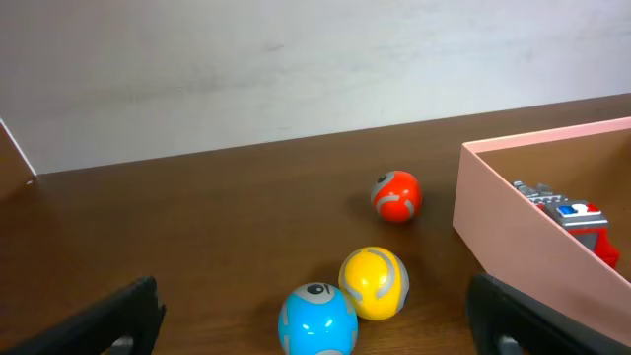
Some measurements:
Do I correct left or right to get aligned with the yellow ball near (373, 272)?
right
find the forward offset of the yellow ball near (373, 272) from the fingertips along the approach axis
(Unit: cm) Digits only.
12.1
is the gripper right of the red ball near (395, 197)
no
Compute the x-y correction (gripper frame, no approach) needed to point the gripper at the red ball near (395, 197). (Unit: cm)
right: 8.6 and down: 10.1
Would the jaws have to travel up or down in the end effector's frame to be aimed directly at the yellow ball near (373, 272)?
down
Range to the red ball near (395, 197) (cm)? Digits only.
34.9
